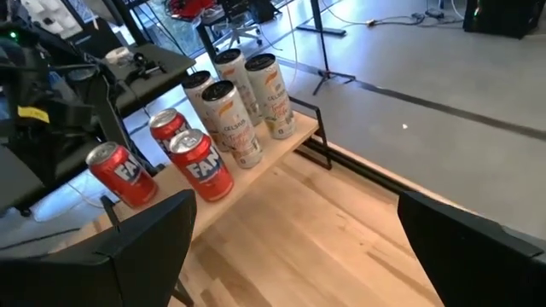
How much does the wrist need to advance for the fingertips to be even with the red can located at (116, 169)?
31.9 cm.
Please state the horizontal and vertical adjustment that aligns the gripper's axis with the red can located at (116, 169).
28.0 cm to the left; 12.8 cm down.
